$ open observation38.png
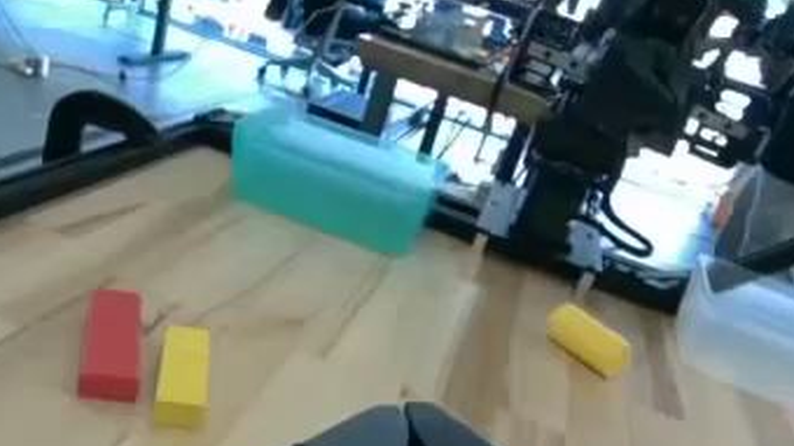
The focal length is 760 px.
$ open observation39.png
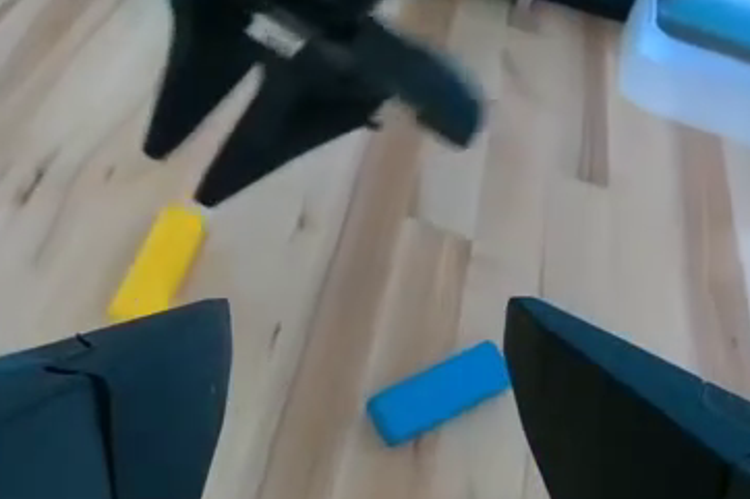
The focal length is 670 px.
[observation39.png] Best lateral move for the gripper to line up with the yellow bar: left.
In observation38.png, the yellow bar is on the left.
